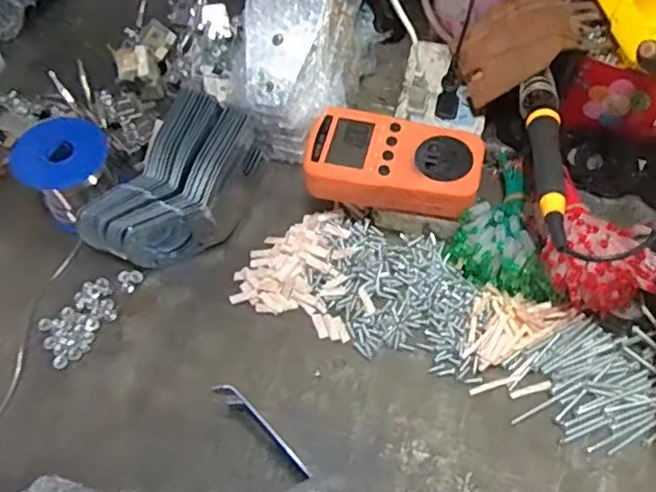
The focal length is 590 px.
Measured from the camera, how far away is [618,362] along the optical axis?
0.397 m

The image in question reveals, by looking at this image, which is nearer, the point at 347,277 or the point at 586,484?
the point at 586,484

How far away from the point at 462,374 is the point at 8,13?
514 mm

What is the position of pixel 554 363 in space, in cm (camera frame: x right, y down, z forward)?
(16.2, 8.4, 40.3)

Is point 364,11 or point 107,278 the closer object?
point 107,278

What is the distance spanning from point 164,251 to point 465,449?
0.862ft

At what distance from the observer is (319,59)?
1.488 feet

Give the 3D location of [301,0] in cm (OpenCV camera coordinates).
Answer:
(-1.7, -17.9, 44.9)

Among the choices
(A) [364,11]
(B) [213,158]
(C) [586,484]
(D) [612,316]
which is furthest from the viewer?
(A) [364,11]

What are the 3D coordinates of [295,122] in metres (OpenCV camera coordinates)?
(-0.023, -0.095, 0.473)

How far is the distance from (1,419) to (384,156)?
314 mm

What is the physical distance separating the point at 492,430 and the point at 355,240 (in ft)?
0.572

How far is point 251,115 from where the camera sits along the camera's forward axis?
48.0 cm

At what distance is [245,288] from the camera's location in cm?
45.1

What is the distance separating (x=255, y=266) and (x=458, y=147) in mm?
176

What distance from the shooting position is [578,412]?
386 millimetres

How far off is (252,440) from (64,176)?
22.9 centimetres

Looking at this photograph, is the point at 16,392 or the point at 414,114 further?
the point at 414,114

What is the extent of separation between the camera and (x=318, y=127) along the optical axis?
1.477ft

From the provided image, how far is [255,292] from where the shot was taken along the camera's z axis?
0.449 meters

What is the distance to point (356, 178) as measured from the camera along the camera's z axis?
1.396ft

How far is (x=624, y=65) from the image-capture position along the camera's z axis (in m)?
0.445

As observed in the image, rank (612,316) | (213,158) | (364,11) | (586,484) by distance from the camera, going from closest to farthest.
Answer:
(586,484) → (612,316) → (213,158) → (364,11)
